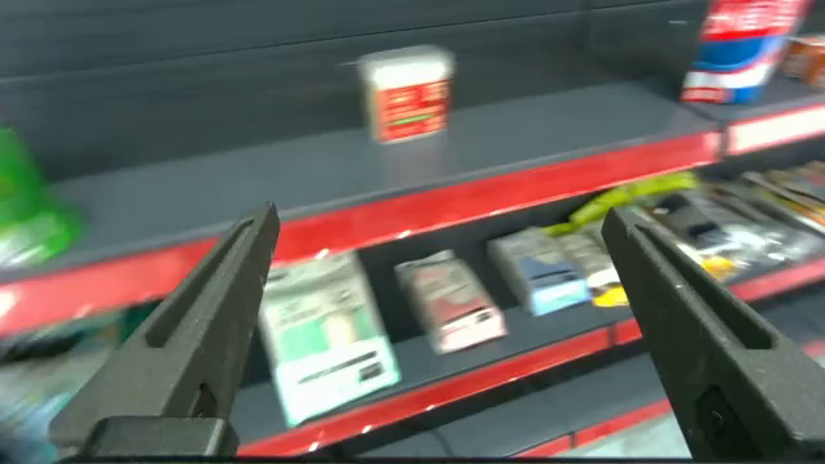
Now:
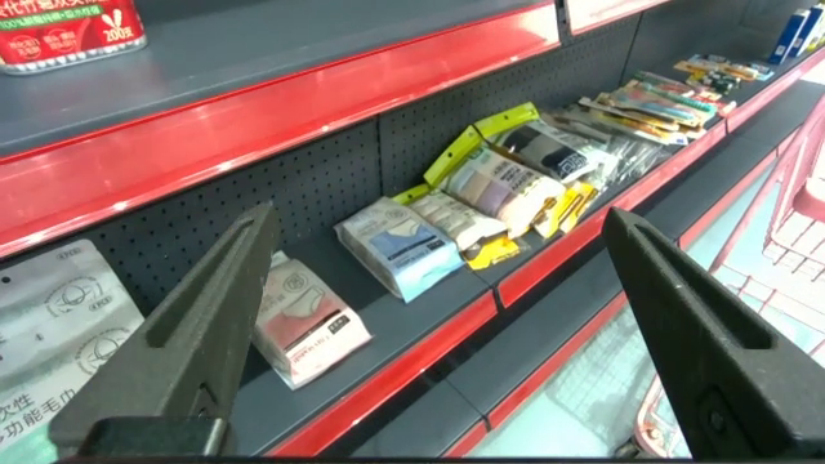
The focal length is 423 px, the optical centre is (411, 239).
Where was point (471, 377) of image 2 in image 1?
[566, 396]
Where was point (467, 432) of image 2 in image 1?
[550, 440]
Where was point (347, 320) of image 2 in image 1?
[489, 316]
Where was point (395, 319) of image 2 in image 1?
[526, 325]
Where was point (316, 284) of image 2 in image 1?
[472, 282]
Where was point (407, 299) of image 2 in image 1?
[538, 314]
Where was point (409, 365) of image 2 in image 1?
[524, 364]
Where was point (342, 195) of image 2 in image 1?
[500, 216]
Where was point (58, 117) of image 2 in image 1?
[414, 181]
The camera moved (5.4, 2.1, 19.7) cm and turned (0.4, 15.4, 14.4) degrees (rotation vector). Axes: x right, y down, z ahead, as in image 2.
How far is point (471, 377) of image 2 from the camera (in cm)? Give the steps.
Match in image 1: (566, 396)
Lens distortion: small
Corrected for the turn = (566, 396) rotated by (-0.4, -15.4, -14.4) degrees = (479, 362)
Parallax in y = 362 - 377 = -15 px
Pixels from centre = 362 - 239 = 123 px
Depth = (focal length * move down - pixels from centre * move ahead) / parallax = (423 * 2.1 - 123 * 19.7) / (-15) = (888.3 - 2423.1) / (-15) = -1534.8 / (-15) = 102.3 cm
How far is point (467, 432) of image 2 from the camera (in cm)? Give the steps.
Match in image 1: (550, 440)
Lens distortion: small
Corrected for the turn = (550, 440) rotated by (-0.4, -15.4, -14.4) degrees = (475, 406)
Parallax in y = 406 - 432 = -26 px
Pixels from centre = 406 - 239 = 167 px
Depth = (focal length * move down - pixels from centre * move ahead) / parallax = (423 * 2.1 - 167 * 19.7) / (-26) = (888.3 - 3289.9) / (-26) = -2401.6 / (-26) = 92.4 cm
